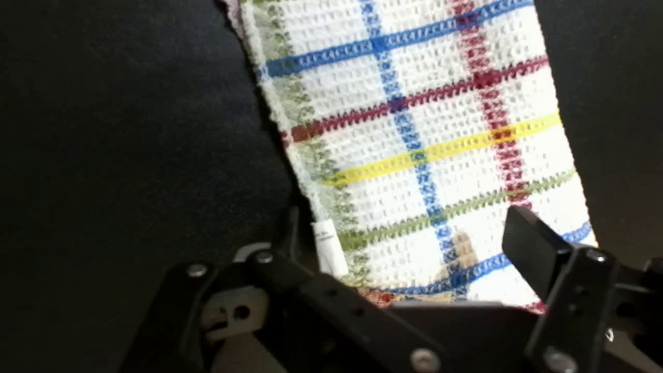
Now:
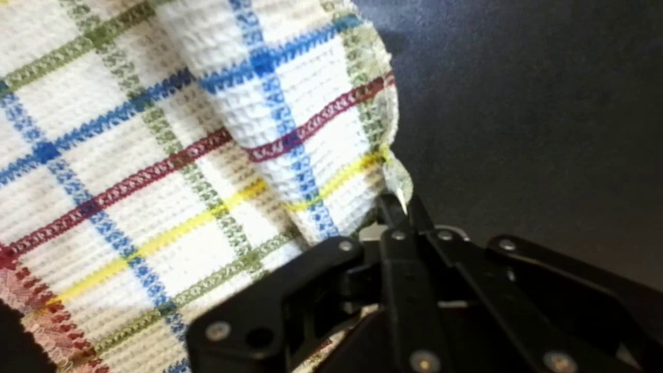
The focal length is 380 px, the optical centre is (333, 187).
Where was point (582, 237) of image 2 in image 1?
out of view
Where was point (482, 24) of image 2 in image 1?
out of view
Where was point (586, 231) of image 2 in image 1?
out of view
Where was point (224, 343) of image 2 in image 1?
on the gripper
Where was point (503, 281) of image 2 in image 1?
on the gripper
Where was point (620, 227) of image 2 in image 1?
out of view
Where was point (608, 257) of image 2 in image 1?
out of view
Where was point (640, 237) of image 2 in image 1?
out of view
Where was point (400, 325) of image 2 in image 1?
on the gripper
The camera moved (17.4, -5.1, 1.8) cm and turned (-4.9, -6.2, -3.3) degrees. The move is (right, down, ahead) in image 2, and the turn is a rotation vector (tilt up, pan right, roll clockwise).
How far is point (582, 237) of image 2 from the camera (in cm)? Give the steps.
Same point in image 1: out of view, so can't triangulate
Depth by eye ≈ 21.5 cm
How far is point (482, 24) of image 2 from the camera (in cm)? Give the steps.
Same point in image 1: out of view, so can't triangulate
Depth by eye ≈ 18.6 cm
